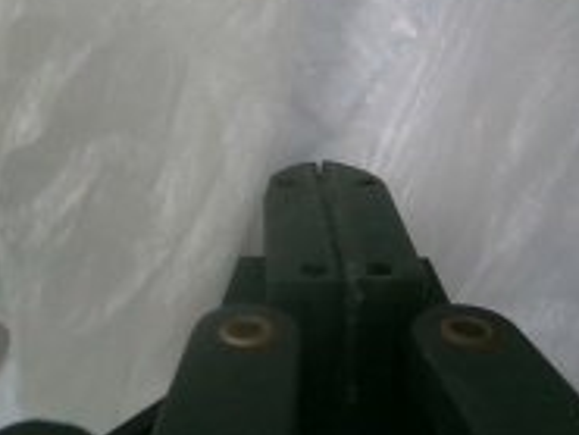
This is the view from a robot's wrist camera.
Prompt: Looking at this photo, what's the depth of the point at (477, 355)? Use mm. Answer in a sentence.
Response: The point at (477, 355) is at a depth of 69 millimetres.

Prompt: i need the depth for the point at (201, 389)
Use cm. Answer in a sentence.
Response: From the lens, the point at (201, 389) is about 6.5 centimetres away.

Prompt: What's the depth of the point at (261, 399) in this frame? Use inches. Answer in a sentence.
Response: From the lens, the point at (261, 399) is about 2.5 inches away.

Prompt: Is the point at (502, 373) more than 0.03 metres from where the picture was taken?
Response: yes

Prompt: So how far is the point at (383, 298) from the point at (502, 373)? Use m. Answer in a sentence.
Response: A straight line from the point at (383, 298) to the point at (502, 373) would be 0.016 metres long.

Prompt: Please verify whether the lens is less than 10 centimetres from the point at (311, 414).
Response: yes

